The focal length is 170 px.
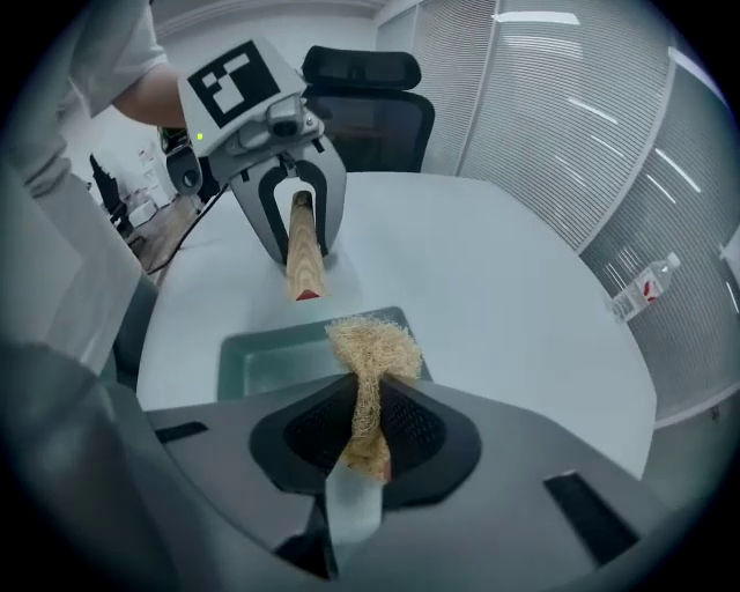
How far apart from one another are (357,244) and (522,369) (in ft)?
0.872

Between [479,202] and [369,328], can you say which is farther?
[479,202]

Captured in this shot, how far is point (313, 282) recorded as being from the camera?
5.92 inches

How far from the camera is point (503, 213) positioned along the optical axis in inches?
14.97

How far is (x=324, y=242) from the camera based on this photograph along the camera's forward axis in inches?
6.62

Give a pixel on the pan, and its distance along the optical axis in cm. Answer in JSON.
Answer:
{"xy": [278, 353], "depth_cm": 15.1}

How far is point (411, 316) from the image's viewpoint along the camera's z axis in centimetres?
19.0

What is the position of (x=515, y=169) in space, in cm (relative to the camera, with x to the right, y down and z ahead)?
(83.5, -72.7, 72.2)

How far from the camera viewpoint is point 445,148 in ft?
3.624

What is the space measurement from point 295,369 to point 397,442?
4.21 inches

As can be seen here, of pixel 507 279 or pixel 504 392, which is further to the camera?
pixel 507 279

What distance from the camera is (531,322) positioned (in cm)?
19.1

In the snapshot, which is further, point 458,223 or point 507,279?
point 458,223

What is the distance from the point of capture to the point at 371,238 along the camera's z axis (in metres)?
0.261

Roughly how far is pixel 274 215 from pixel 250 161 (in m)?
0.054

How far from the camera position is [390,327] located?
11.9 cm

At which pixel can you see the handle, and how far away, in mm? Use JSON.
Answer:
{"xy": [303, 261], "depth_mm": 156}

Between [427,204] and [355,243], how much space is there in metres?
0.209

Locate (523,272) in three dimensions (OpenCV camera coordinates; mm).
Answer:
(262, -37, 248)
